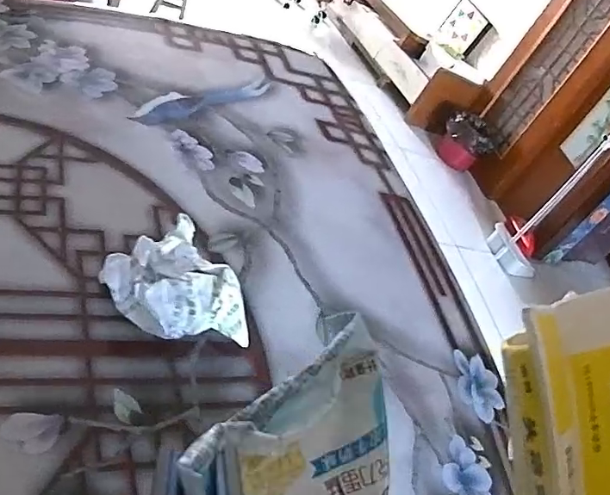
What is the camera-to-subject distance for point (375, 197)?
0.531 metres

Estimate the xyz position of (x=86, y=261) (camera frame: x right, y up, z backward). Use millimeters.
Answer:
(-137, -7, -316)

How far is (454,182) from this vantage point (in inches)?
102.58

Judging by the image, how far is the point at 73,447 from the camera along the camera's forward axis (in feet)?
0.775

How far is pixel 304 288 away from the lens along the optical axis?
0.395m

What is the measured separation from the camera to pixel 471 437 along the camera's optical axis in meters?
0.384

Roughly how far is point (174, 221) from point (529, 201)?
2.492 m

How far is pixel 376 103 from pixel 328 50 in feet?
1.724

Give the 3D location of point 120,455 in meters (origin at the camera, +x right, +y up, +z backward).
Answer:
(-0.094, -0.107, -0.246)

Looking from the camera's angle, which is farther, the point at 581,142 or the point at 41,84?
the point at 581,142

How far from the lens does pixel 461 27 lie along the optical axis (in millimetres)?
2933

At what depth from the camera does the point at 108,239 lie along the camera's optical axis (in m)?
0.336

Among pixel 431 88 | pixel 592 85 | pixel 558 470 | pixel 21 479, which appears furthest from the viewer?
pixel 431 88

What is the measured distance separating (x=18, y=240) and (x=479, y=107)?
2.841 metres

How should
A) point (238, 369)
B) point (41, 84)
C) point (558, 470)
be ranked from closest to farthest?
point (558, 470)
point (238, 369)
point (41, 84)

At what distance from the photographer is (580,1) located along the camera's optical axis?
2205 mm

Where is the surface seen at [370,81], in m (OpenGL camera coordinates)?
(0.400, 0.963, -2.968)

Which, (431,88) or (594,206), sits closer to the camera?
(594,206)

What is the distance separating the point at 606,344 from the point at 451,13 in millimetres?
3348

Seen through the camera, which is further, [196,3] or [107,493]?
[196,3]

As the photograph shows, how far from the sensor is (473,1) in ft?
9.460

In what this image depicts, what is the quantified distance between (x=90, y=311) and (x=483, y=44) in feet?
10.066

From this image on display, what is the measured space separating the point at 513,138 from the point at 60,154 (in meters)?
2.610
